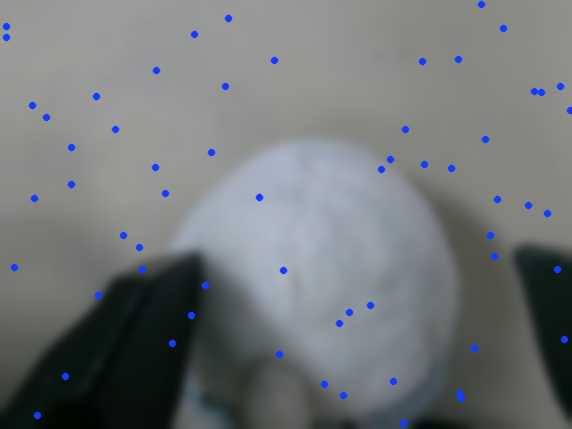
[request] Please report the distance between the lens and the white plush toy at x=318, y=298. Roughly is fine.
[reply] Its depth is about 9cm.
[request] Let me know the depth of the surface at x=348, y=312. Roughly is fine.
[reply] Approximately 9cm.
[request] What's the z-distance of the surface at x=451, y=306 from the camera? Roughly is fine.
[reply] The camera is 10cm from the surface at x=451, y=306.
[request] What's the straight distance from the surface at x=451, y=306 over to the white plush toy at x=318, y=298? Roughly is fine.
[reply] They're about 3cm apart.
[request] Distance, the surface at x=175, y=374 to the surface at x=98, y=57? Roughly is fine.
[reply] About 17cm.
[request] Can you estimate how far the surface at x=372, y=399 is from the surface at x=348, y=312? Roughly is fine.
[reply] Just about 2cm.
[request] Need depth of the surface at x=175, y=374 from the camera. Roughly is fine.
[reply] I'd say 8cm.
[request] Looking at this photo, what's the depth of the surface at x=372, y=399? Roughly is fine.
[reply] The camera is 9cm from the surface at x=372, y=399.
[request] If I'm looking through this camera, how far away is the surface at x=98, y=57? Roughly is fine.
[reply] Roughly 21cm.
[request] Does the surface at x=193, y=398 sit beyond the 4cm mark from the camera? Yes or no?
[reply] Yes
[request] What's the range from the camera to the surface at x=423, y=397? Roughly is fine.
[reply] The camera is 10cm from the surface at x=423, y=397.
